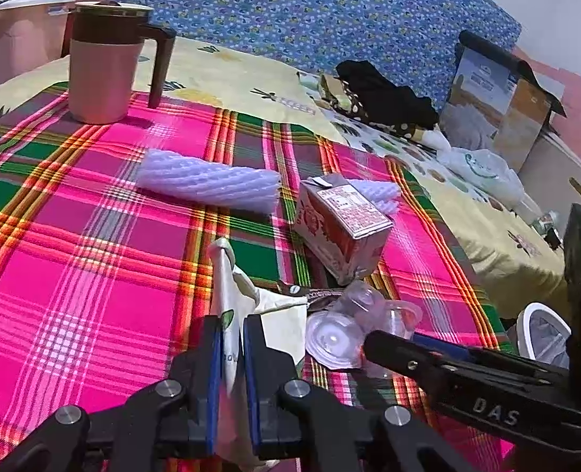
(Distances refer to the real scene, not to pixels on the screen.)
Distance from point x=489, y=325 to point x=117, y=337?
Around 0.325m.
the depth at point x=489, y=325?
Somewhere near 0.279m.
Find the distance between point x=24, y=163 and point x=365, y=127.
Roughly 0.960m.
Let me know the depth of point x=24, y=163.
About 0.201m from the camera.
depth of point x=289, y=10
Roughly 1.110m from the viewpoint.
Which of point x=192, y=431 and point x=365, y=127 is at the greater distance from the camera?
Point x=365, y=127 is further.
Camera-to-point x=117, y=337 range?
It's roughly 0.143m from the lens.
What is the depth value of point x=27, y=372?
Roughly 0.105m.
